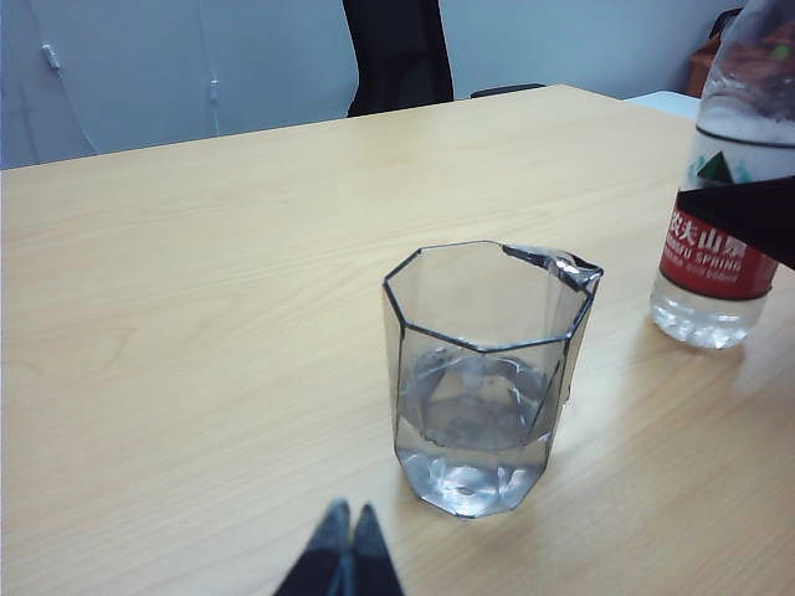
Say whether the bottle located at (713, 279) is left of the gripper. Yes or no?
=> no
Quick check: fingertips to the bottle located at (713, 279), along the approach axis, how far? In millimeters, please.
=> about 226 millimeters
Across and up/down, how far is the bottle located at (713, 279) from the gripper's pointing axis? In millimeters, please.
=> right: 182 millimeters; down: 68 millimeters
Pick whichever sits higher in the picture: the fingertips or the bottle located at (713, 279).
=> the bottle located at (713, 279)
